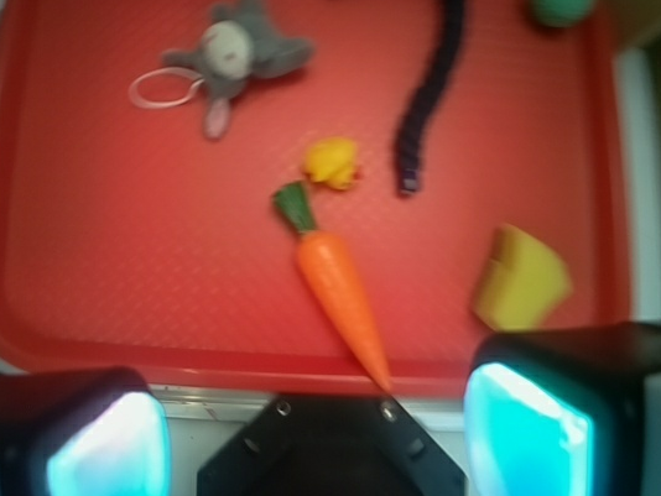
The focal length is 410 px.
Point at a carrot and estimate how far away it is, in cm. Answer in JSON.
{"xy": [324, 262], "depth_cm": 22.6}
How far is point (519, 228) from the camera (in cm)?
25.2
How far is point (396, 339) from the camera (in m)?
0.244
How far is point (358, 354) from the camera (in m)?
0.226
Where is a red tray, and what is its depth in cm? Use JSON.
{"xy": [130, 244], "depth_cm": 24.4}
